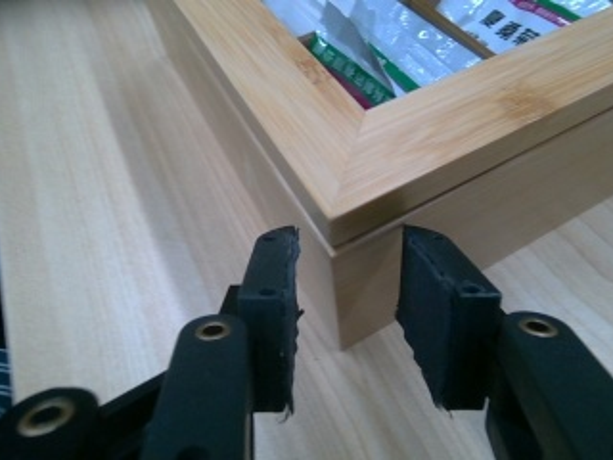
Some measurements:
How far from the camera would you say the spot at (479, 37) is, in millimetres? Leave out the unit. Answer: 150
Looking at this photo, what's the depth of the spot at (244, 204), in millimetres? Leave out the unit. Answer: 202
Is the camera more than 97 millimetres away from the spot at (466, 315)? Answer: no
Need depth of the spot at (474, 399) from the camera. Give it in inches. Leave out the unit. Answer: 2.9
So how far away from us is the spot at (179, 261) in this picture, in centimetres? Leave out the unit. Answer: 18.9
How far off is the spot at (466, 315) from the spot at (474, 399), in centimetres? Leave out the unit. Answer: 1.8
